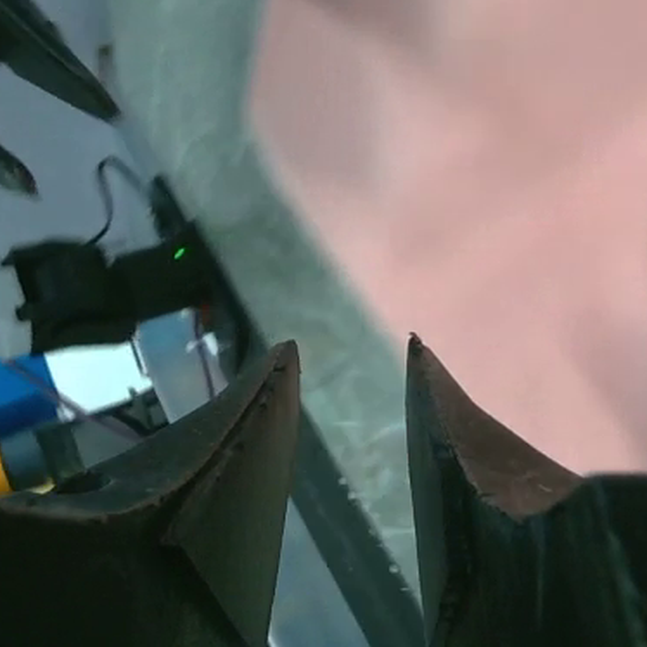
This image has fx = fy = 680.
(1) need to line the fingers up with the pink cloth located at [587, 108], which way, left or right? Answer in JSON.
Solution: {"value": "right"}
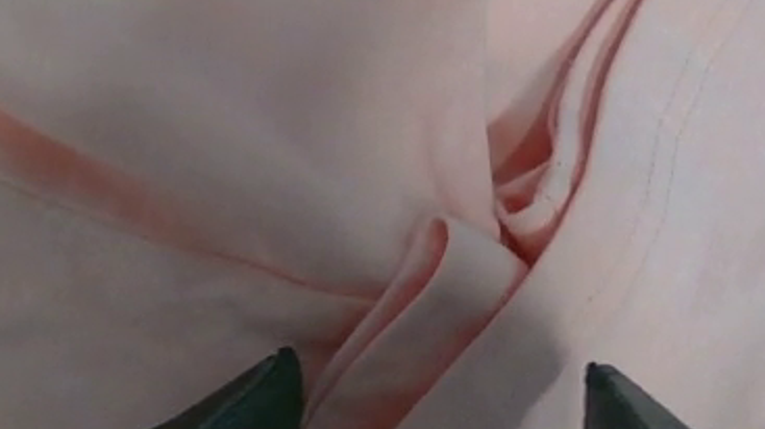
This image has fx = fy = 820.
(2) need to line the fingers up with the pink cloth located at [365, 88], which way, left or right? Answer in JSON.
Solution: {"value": "left"}
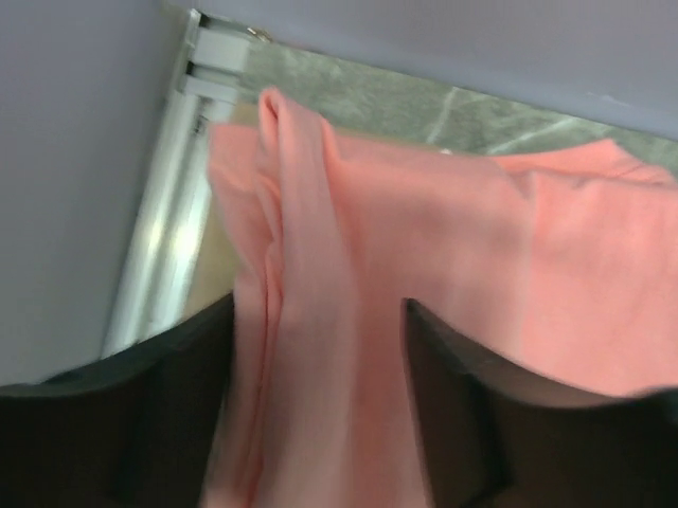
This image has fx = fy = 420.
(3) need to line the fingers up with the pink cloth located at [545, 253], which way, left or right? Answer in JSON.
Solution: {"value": "right"}
